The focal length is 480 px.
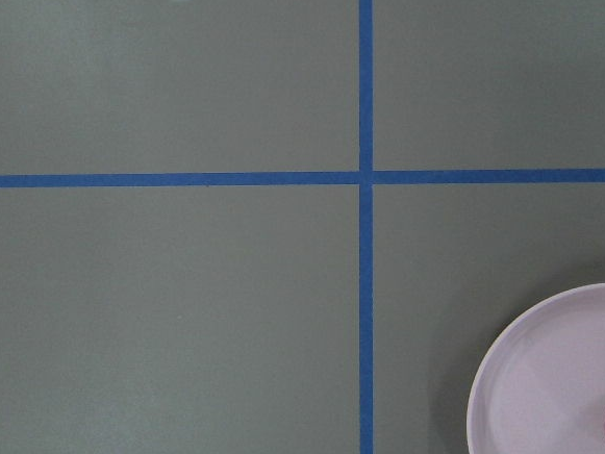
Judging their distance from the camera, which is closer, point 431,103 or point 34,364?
point 431,103

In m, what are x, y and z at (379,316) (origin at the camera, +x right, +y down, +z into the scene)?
(0.058, 0.068, 0.368)

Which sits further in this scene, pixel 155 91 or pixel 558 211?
pixel 155 91

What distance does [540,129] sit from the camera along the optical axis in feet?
1.164

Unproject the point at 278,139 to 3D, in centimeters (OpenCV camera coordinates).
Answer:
(-1.9, -6.8, 37.2)

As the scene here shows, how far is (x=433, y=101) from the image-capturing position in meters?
0.361

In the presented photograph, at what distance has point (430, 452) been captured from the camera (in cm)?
36.6

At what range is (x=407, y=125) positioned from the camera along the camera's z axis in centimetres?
36.4

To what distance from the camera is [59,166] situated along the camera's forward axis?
0.385 meters

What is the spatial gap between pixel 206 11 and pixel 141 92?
8.1cm

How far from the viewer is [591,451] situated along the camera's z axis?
35.0cm

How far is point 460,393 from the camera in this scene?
1.191ft

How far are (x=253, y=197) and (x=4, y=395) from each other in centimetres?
26.4

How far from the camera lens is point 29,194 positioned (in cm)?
38.7

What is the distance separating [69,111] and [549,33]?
0.371 m

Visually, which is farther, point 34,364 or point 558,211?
point 34,364

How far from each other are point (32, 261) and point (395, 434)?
0.317 meters

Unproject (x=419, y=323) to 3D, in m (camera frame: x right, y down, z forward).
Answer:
(0.088, 0.072, 0.365)

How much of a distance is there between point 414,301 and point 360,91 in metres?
0.164

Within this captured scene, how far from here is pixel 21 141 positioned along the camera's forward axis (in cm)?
38.7

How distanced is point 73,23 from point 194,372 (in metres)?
0.295
